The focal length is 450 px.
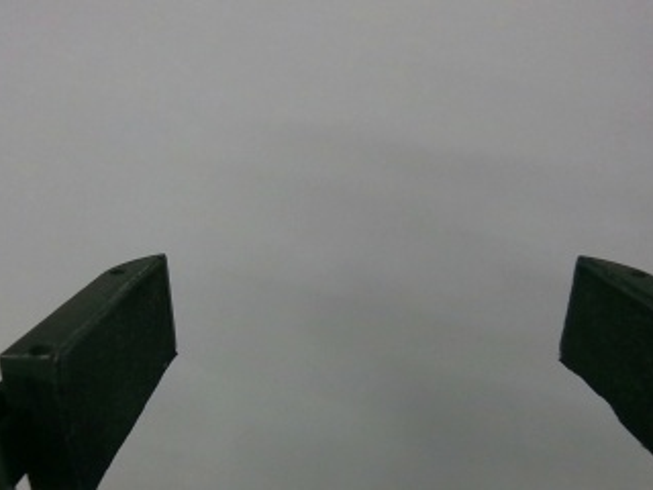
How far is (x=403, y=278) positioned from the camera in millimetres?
155

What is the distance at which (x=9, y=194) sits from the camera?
172mm

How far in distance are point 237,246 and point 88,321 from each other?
94 millimetres

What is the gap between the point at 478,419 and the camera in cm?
13.1

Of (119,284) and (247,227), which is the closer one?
(119,284)

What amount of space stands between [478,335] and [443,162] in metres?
0.073

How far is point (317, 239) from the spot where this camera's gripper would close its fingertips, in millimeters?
52

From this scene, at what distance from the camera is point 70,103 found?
0.197 metres

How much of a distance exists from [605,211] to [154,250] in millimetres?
170

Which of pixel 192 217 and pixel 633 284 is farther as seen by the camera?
pixel 192 217

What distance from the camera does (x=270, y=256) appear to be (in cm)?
15.9

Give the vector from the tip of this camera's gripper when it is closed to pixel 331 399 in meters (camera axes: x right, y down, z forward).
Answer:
(-0.008, 0.040, 0.022)

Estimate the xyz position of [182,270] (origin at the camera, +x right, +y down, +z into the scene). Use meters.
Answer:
(-0.050, 0.009, 0.156)

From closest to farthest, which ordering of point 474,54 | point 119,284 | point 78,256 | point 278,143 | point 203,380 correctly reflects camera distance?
1. point 119,284
2. point 203,380
3. point 78,256
4. point 278,143
5. point 474,54

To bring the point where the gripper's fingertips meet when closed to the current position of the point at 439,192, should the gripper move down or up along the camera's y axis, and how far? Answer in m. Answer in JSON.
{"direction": "up", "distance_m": 0.027}

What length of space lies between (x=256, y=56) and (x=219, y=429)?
0.550 ft

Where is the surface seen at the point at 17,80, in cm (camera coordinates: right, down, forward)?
(-14.4, -7.6, 20.5)

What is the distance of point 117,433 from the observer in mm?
74

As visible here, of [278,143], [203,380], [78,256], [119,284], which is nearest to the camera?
[119,284]

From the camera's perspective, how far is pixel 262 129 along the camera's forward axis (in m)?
0.189

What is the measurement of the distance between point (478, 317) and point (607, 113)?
122 millimetres

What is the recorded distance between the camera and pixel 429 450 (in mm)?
127

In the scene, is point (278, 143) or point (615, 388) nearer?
point (615, 388)

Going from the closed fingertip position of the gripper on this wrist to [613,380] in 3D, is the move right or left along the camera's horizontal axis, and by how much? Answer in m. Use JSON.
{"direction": "right", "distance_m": 0.044}

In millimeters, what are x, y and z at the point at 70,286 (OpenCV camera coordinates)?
(-88, 14, 152)

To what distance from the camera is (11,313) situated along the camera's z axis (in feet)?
0.483

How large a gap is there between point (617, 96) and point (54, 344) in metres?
0.235
